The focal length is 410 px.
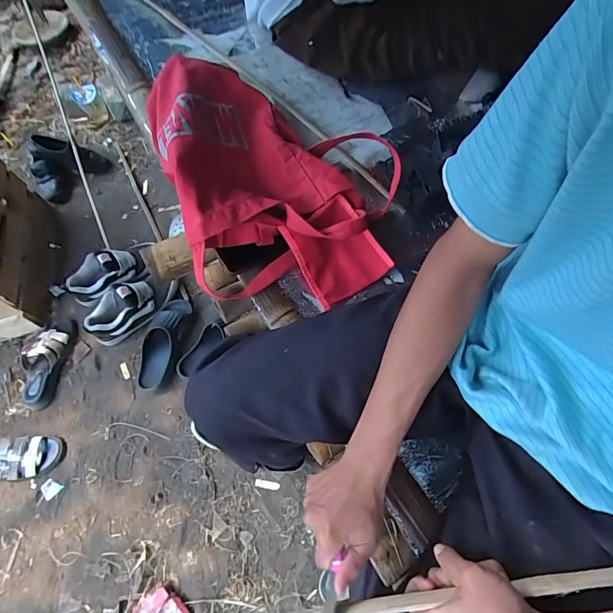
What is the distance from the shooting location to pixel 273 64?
790mm

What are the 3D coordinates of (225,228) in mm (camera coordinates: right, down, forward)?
(-109, -104, 548)

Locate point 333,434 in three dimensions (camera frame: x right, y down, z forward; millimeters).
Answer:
(31, 147, 468)

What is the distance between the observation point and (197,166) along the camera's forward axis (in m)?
0.561

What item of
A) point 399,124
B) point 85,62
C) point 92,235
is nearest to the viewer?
point 399,124

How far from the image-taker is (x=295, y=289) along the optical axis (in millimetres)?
602

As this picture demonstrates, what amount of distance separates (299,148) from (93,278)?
766mm

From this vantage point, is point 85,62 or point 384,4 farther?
point 85,62

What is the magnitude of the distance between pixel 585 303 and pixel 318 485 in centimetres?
31.4

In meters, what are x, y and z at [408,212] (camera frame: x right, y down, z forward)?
(0.164, -0.151, 0.655)

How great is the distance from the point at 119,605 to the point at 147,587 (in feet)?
0.217

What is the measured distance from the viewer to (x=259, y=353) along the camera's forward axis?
492 millimetres

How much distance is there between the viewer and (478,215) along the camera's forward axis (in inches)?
12.20

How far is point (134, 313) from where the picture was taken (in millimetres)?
1089

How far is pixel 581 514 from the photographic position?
1.276ft

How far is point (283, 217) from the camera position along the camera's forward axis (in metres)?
0.588

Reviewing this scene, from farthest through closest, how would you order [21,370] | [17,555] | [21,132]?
[21,132] > [21,370] > [17,555]

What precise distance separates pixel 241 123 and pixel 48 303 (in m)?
0.898

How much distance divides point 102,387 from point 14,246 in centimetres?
60.3

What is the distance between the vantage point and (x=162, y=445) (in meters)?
1.020

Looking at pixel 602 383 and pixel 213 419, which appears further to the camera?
pixel 213 419

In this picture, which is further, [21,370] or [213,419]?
[21,370]

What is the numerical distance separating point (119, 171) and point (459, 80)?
1.176 metres
